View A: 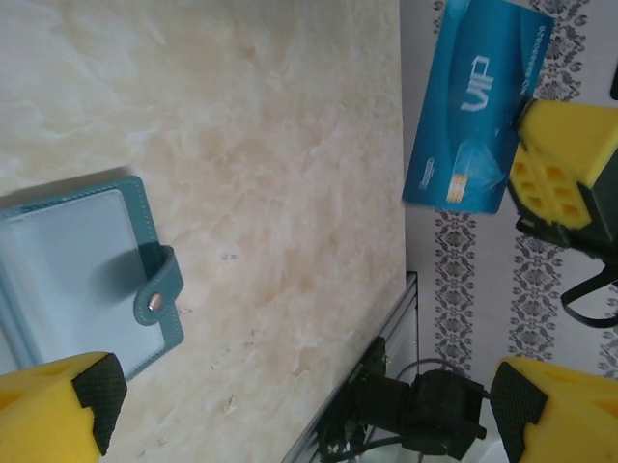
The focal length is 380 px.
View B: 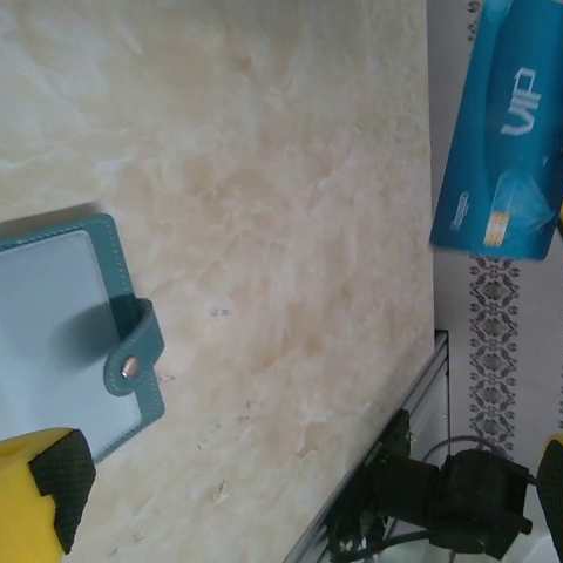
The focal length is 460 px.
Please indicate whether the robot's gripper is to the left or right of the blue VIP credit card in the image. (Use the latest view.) left
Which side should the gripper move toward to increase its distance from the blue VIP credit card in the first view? left
